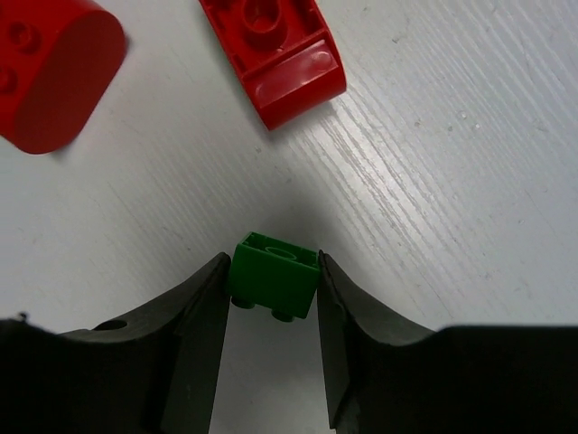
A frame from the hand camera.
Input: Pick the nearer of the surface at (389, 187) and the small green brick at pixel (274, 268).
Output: Should be the small green brick at pixel (274, 268).
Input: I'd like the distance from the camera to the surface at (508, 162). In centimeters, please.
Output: Around 14.9 centimeters.
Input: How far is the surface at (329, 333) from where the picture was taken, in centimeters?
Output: Close to 9.6 centimeters.
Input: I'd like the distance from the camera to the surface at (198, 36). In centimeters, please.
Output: The camera is 14.9 centimeters from the surface at (198, 36).
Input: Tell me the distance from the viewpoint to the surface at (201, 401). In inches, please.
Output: Maybe 3.7 inches.
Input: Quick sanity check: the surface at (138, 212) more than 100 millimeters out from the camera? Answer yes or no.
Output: yes
